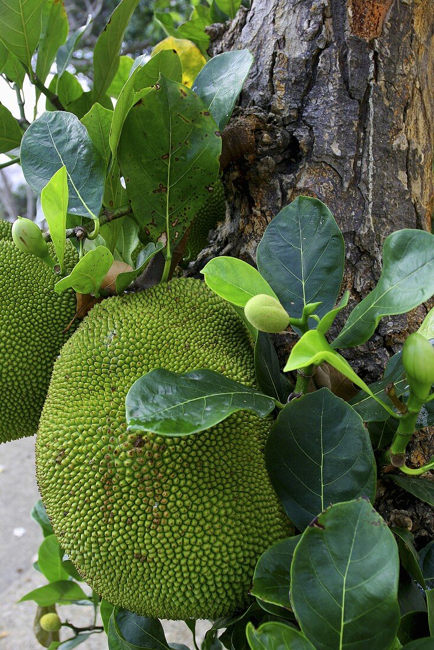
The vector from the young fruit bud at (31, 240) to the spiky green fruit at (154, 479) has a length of 0.275 meters.
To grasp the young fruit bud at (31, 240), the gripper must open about 0.028 meters.
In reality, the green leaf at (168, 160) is 0.102 meters wide.
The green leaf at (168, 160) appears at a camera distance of 0.857 meters.
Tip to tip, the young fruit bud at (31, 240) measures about 0.060 meters.
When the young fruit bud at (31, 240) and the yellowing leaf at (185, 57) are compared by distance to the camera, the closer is the young fruit bud.
